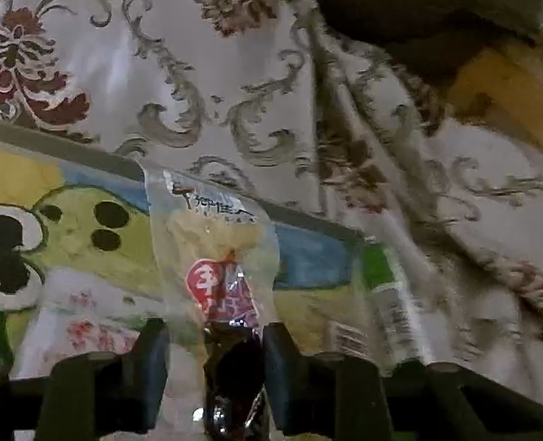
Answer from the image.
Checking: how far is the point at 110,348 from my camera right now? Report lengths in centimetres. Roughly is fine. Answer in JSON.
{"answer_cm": 26}
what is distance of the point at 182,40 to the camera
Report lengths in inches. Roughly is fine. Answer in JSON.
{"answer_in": 19}
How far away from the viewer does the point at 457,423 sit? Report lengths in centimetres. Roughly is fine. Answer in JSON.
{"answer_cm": 8}
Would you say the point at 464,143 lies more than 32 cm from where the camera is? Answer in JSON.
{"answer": true}
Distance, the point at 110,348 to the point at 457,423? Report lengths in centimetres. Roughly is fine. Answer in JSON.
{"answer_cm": 22}
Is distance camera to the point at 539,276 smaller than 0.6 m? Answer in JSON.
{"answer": true}
